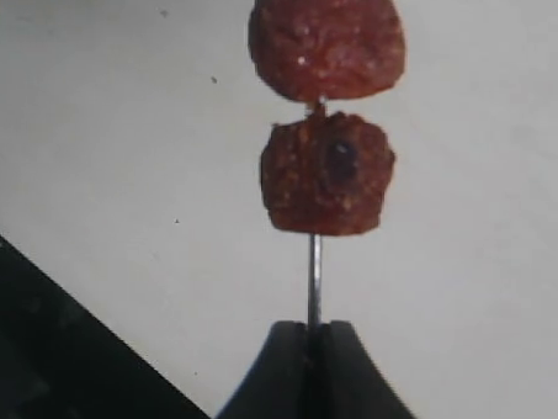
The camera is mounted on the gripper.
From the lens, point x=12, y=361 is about 53 centimetres away.
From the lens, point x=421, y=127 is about 24 centimetres away.
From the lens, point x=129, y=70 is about 33 centimetres away.
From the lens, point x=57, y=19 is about 36 centimetres away.
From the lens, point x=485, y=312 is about 24 centimetres away.
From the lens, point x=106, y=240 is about 36 centimetres away.
